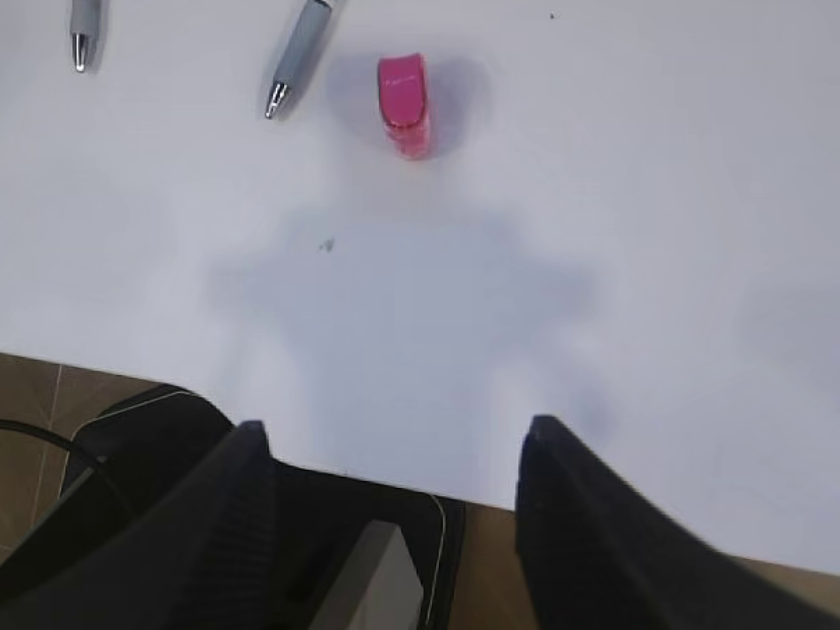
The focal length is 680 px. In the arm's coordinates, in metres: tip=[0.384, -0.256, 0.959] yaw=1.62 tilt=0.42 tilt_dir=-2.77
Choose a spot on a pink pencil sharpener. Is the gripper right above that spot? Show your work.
Pink pencil sharpener: pixel (401, 75)
Going straight down, the gripper lands at: (439, 342)
Error right in the image ~ -0.014 m
Error up in the image ~ 0.108 m
Image right, in the arm's axes = (cos(yaw), sin(yaw)) = (cos(1.62), sin(1.62)) = (-0.049, 0.999)
Image up, in the arm's axes = (-sin(yaw), cos(yaw)) = (-0.999, -0.049)
Move = error right * image right + error up * image up = -0.014 * (-0.049, 0.999) + 0.108 * (-0.999, -0.049) = (-0.107, -0.019) m
Goal = tip + move = (0.384, -0.256) + (-0.107, -0.019) = (0.277, -0.275) m
Length of the move = sqrt((-0.107)**2 + (-0.019)**2) = 0.109 m
Lined up (within 0.02 m)? 0.109 >= 0.02, so no
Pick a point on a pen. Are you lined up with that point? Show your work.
Pen: pixel (315, 14)
Going straight down, the gripper lands at: (439, 342)
Error right in the image ~ -0.054 m
Error up in the image ~ 0.143 m
Image right, in the arm's axes = (cos(yaw), sin(yaw)) = (cos(1.62), sin(1.62)) = (-0.049, 0.999)
Image up, in the arm's axes = (-sin(yaw), cos(yaw)) = (-0.999, -0.049)
Move = error right * image right + error up * image up = -0.054 * (-0.049, 0.999) + 0.143 * (-0.999, -0.049) = (-0.140, -0.061) m
Goal = tip + move = (0.384, -0.256) + (-0.140, -0.061) = (0.244, -0.317) m
Length of the move = sqrt((-0.140)**2 + (-0.061)**2) = 0.153 m
Lined up (within 0.02 m)? 0.153 >= 0.02, so no
